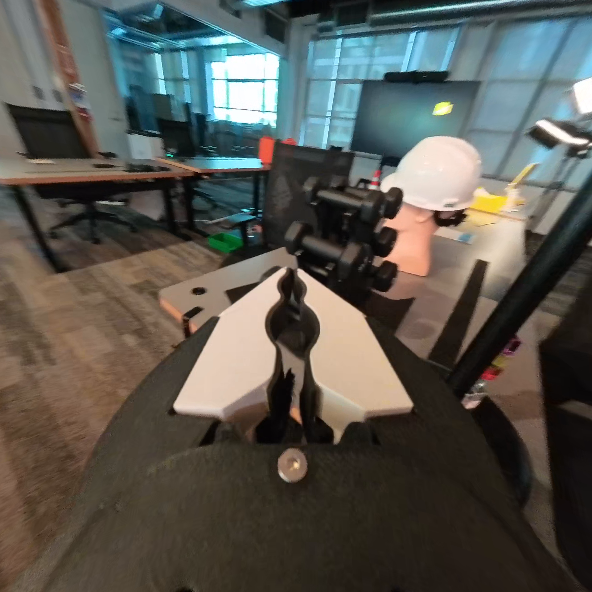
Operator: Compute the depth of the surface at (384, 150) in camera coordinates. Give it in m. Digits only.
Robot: 4.048
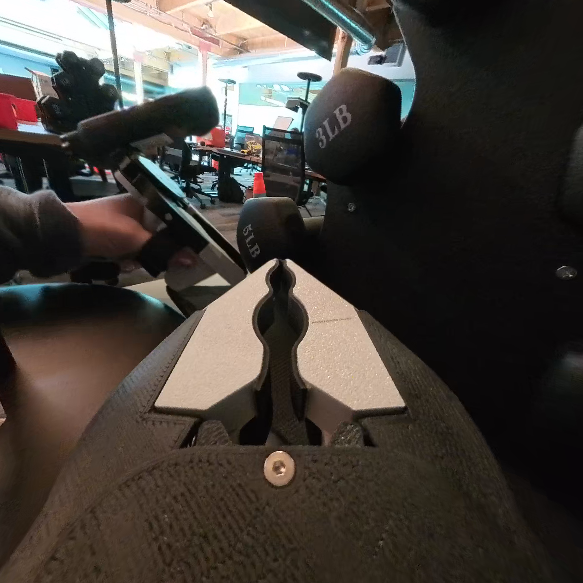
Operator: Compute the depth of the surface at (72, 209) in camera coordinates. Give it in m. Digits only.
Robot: 0.211
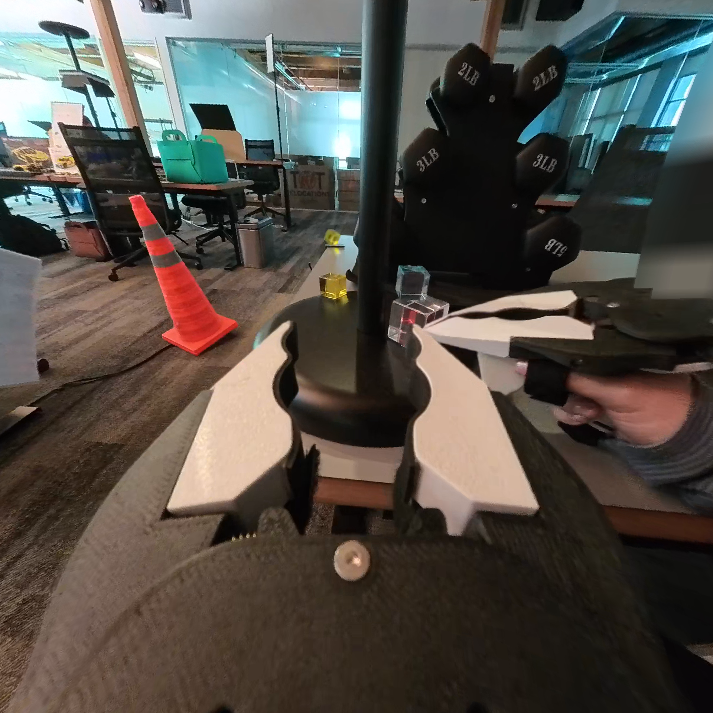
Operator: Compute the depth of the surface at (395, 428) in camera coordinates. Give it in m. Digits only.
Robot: 0.221
